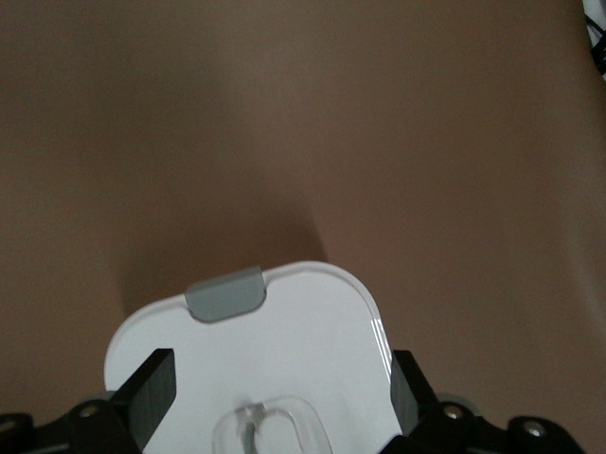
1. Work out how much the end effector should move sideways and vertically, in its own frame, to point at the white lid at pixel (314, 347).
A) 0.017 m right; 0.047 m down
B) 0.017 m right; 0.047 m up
A
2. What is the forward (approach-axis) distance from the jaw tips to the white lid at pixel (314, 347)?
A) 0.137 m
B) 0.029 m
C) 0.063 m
A
